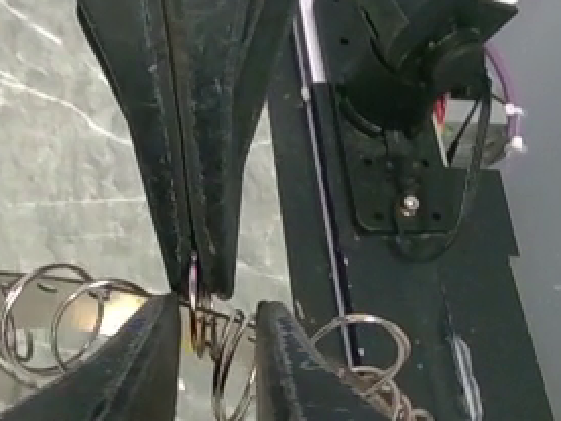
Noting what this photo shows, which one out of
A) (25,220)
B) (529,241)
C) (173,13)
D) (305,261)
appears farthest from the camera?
(529,241)

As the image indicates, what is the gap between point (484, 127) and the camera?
53.7 cm

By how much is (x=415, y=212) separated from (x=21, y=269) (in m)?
0.247

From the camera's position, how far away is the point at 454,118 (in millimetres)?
560

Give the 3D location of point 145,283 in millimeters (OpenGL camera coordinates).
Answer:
(-79, -43, -462)

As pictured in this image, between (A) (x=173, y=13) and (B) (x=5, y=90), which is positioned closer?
(A) (x=173, y=13)

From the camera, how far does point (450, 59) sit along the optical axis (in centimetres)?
44.0

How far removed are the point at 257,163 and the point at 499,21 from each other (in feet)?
0.564

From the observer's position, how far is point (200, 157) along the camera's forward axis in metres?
0.139

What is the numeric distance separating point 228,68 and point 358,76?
40.1 centimetres

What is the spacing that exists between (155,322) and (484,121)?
43.8cm

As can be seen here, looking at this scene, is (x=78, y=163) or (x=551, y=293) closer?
(x=78, y=163)

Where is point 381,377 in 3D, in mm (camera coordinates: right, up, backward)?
(56, -94, -451)

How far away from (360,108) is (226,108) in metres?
0.405

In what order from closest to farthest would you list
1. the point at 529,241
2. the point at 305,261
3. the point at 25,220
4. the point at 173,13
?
the point at 173,13, the point at 25,220, the point at 305,261, the point at 529,241

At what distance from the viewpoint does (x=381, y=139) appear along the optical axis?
1.768 ft

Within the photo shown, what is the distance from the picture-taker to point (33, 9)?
536 mm

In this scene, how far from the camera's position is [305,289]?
0.491 m

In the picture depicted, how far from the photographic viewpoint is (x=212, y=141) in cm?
13.8

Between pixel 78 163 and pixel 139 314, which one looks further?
pixel 78 163

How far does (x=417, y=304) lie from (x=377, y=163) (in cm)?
9.7

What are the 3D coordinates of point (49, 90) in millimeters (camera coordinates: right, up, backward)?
(-149, 77, -509)

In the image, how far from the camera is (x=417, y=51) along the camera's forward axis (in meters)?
0.447
